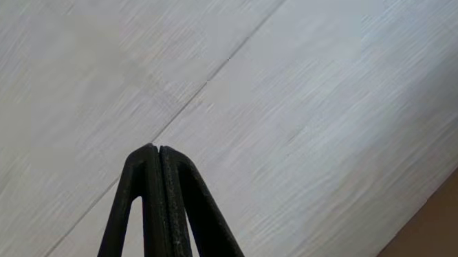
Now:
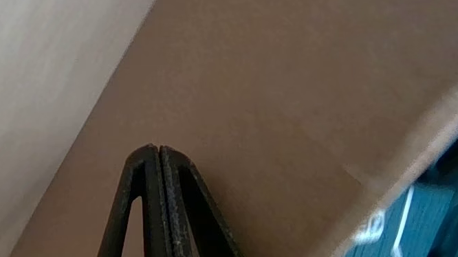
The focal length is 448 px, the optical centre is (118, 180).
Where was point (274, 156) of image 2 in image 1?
out of view
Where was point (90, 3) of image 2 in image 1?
out of view
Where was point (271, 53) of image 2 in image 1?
out of view
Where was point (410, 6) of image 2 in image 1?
out of view
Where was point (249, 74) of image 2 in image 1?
out of view
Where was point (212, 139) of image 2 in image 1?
out of view
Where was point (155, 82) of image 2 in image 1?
out of view
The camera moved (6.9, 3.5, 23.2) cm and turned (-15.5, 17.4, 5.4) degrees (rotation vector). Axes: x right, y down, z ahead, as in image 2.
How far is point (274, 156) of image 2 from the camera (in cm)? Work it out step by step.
In image 1: out of view, so can't triangulate
Depth by eye: about 13.0 cm
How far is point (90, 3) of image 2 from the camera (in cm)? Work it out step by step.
In image 1: out of view, so can't triangulate
Depth by eye: about 18.3 cm
